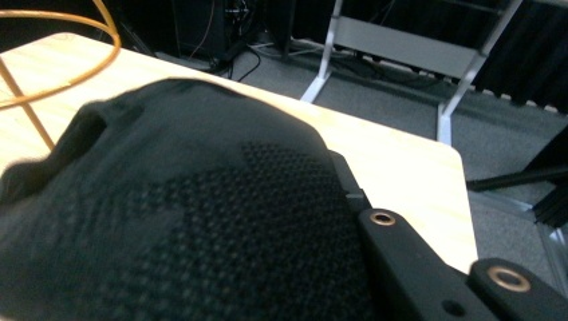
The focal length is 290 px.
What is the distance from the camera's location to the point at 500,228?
1.158m

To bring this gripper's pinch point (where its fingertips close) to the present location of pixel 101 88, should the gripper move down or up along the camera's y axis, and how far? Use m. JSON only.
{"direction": "up", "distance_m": 0.124}

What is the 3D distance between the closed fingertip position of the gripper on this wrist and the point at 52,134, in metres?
0.426

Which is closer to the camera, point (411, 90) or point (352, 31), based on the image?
point (352, 31)

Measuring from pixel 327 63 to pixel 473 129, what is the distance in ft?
3.013

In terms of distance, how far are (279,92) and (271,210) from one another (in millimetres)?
1646

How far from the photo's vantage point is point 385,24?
5.713 ft

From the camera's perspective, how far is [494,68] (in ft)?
6.056

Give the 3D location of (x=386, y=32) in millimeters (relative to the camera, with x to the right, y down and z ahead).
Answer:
(543, -674, 1530)

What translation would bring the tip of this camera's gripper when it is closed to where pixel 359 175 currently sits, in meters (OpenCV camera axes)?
(0.097, 0.015, 0.292)

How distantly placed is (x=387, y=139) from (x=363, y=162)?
0.080 m

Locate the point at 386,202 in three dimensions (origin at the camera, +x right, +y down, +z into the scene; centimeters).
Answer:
(13.3, 5.5, 37.6)

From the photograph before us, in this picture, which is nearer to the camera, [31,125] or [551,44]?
[31,125]

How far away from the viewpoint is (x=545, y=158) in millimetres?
1123

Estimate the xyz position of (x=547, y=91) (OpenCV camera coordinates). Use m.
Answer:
(1.664, -0.433, 1.825)

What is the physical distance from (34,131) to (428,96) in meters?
1.968

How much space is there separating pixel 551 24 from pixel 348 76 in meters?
1.113

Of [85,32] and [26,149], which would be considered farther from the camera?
[85,32]

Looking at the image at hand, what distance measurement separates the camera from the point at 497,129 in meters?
1.689

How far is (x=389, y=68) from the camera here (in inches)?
80.77

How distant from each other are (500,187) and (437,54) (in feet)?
2.450

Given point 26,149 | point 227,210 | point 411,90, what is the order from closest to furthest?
point 227,210 < point 26,149 < point 411,90

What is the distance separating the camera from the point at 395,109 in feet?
5.580

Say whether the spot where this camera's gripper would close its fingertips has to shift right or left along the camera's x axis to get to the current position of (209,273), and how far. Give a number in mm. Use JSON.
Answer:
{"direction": "left", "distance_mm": 21}

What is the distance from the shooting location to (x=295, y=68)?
1.888 m

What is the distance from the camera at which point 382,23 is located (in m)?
1.719

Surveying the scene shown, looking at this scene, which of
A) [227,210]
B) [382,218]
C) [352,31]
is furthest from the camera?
[352,31]
